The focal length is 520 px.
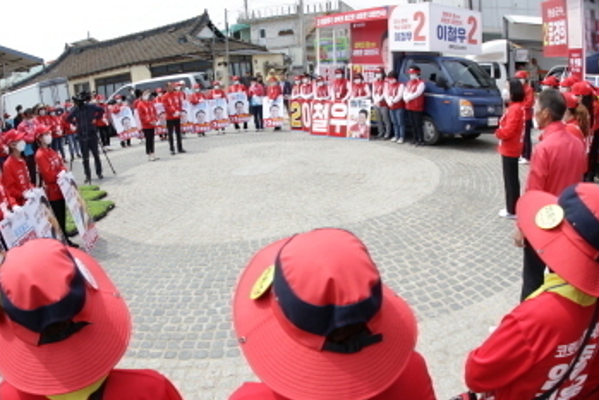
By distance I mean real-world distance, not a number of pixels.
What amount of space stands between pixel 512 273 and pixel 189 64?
116ft

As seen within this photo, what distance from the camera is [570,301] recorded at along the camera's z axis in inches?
82.1

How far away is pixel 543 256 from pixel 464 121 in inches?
408

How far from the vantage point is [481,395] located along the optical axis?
2326 mm

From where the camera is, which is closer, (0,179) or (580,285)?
(580,285)

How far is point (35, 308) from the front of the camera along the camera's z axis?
5.39 ft

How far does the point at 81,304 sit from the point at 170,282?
181 inches

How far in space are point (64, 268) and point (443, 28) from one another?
45.0ft

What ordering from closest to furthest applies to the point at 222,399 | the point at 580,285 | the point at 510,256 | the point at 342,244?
the point at 342,244
the point at 580,285
the point at 222,399
the point at 510,256

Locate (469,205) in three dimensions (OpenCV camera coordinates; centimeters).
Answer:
(266, 9, 806)

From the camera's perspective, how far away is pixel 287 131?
17882mm

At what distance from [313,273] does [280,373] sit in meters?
0.36

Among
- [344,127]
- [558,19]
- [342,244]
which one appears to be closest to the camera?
[342,244]

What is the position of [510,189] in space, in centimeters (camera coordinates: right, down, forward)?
(289, -14, 704)

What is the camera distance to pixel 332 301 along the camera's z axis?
1.46 meters

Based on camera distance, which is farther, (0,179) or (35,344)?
(0,179)

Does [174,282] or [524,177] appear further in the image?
[524,177]

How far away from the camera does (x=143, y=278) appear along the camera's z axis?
639 centimetres

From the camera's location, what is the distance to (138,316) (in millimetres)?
5466

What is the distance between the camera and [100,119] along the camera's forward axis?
13.5 metres

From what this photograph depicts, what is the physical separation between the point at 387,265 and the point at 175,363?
107 inches

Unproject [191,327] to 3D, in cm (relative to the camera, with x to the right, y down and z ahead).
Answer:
(-107, 127, 516)

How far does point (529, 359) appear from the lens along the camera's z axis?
2056mm
